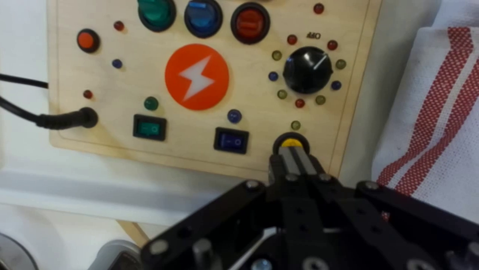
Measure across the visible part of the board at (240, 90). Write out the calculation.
Physical size ~ 19.4 cm
Opposite edges: (49, 90), (359, 90)
Apparent size = 359 - 49 = 310 px
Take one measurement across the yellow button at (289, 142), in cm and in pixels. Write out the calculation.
Physical size ~ 1.1 cm
Opposite edges: (282, 142), (301, 142)
Apparent size = 301 - 282 = 19 px
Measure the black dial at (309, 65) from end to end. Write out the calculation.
Physical size ~ 2.6 cm
Opposite edges: (297, 91), (318, 48)
Apparent size = sqrt((318 - 297)**2 + (91 - 48)**2) = 48 px
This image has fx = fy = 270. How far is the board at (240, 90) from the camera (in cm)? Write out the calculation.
Distance = focal length * physical size / apparent size = 270 * 19.4 / 310 = 16.9 cm
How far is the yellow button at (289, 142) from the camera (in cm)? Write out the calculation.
Distance = focal length * physical size / apparent size = 270 * 1.1 / 19 = 15.6 cm
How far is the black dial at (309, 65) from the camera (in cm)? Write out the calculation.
Distance = focal length * physical size / apparent size = 270 * 2.6 / 48 = 14.6 cm
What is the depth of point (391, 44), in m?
0.178
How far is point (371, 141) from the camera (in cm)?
19.4
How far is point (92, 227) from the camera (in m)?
0.235
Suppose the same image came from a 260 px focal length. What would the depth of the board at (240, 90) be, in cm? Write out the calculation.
Distance = focal length * physical size / apparent size = 260 * 19.4 / 310 = 16.3 cm
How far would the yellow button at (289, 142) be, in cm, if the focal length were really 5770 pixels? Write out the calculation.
Distance = focal length * physical size / apparent size = 5770 * 1.1 / 19 = 334.1 cm
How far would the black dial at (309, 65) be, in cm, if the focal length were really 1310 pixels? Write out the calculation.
Distance = focal length * physical size / apparent size = 1310 * 2.6 / 48 = 71.0 cm
